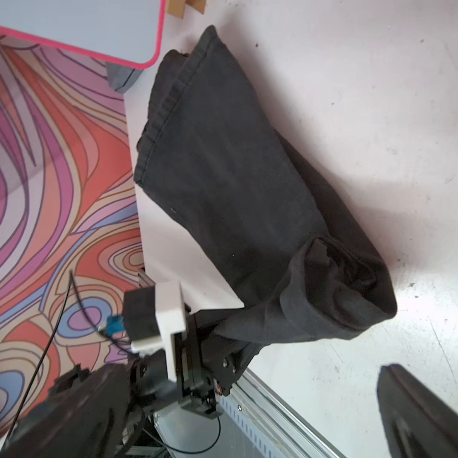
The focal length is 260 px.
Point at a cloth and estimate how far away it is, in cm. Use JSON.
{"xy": [267, 219], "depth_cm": 29.0}
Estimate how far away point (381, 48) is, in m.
0.197
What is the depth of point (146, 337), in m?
0.221
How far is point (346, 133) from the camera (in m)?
0.228
